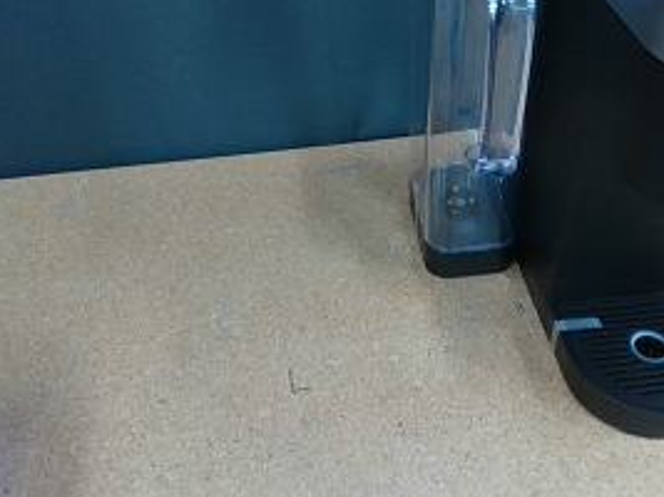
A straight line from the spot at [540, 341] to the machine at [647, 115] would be 24.7 cm long.
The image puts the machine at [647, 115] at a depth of 38.1 cm.
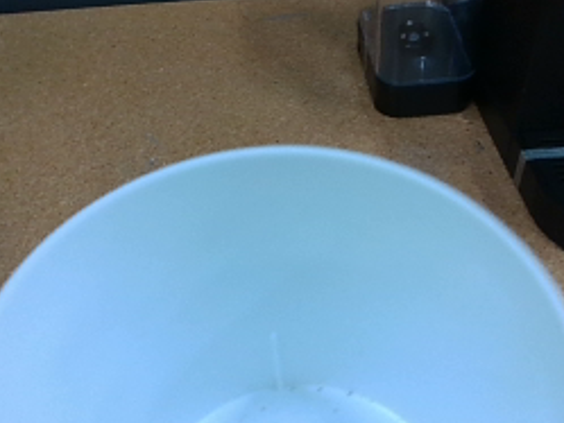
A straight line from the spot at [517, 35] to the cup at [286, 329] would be 36.4 cm long.
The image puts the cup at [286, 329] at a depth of 13.6 cm.
